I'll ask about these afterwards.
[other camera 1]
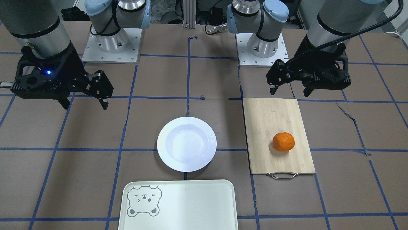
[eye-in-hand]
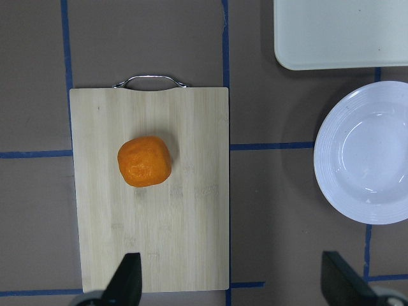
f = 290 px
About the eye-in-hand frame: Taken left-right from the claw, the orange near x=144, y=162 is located 9.6 centimeters to the left.
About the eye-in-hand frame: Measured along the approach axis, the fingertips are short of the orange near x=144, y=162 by 24.8 centimeters.
